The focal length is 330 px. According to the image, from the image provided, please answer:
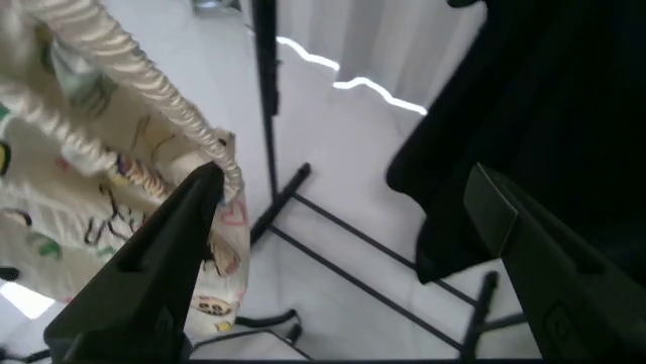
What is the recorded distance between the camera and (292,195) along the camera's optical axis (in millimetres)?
1133

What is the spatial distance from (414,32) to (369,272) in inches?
33.48

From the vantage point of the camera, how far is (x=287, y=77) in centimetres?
143.3

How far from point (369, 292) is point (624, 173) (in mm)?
796

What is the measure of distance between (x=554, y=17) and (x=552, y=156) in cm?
14.1

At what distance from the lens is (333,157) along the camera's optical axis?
1.241m

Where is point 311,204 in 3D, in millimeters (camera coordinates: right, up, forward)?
(-37, -80, 1125)

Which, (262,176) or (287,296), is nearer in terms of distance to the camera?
(287,296)

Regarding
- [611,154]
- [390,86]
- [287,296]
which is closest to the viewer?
[611,154]

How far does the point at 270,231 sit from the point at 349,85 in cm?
75.3

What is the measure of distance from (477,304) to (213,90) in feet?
4.112

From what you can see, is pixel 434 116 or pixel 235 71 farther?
pixel 235 71

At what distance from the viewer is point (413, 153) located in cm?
62.9

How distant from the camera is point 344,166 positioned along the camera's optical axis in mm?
1223

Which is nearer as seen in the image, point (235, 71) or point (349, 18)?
point (349, 18)

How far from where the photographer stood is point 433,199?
59.5 centimetres

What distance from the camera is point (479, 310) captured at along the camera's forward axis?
3.216 feet

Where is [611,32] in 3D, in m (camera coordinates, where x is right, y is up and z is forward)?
(0.250, 0.128, 0.278)

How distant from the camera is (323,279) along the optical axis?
99.9cm

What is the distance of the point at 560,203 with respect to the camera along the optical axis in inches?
13.70

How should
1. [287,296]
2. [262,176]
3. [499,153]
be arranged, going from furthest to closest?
[262,176] > [287,296] > [499,153]

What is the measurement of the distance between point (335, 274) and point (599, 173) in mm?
795

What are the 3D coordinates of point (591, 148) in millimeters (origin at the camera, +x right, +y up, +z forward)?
(259, 32, 308)
